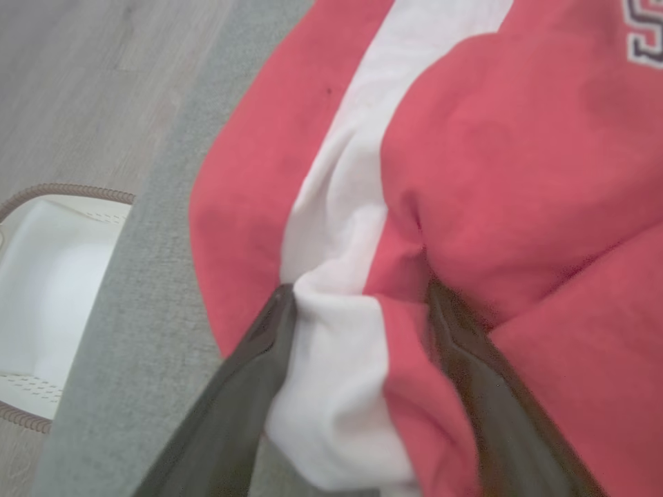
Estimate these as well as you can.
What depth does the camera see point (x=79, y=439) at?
Around 4.4 in
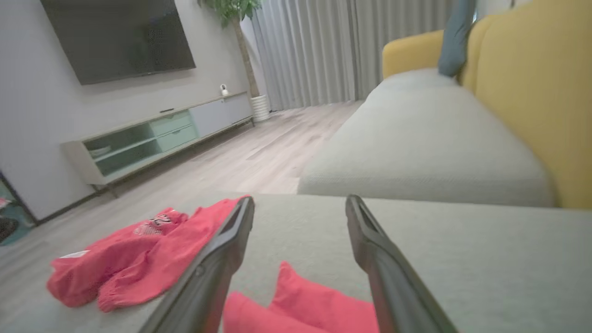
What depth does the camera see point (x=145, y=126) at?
Around 79.2 in
